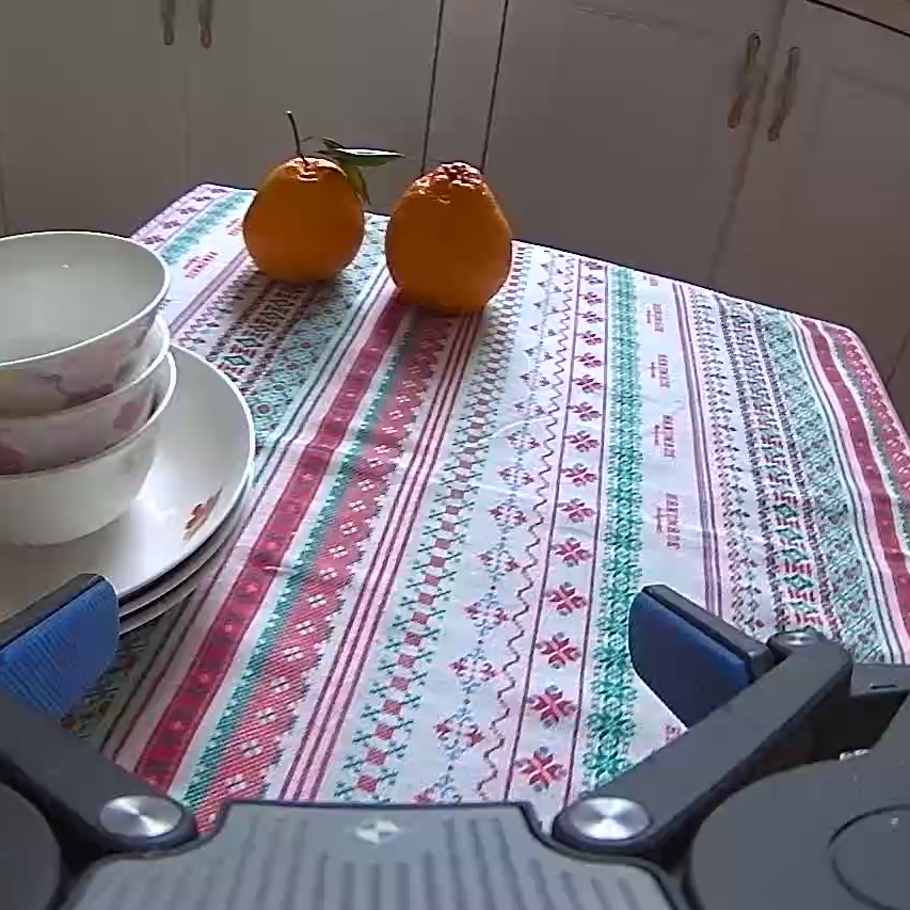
Sliding the white bowl at (68, 501) straight sideways out of the frame, which way is the shorter trip, left or right? left
If the image were rotated by two quarter turns, would the white bowl at (68, 501) sit on the right or left? right
